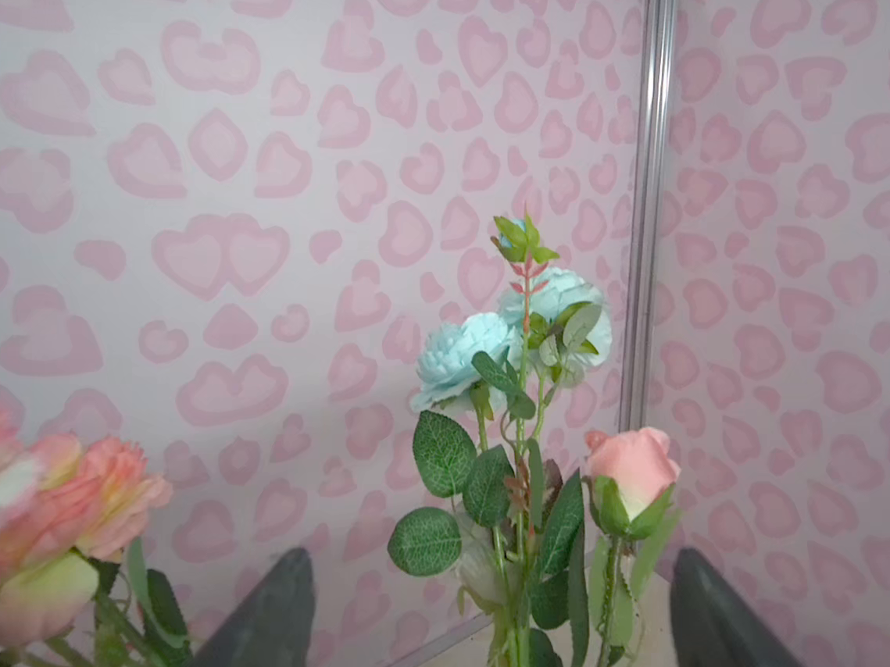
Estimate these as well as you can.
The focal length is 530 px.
(1) Does the end effector have to travel left to line up with the pale blue-white bloom at pixel (447, 373)? Return a boolean.
Solution: true
(2) By how much should the gripper move forward to bring its tips level with the pale blue-white bloom at pixel (447, 373) in inches? Leave out the unit.
Solution: 7
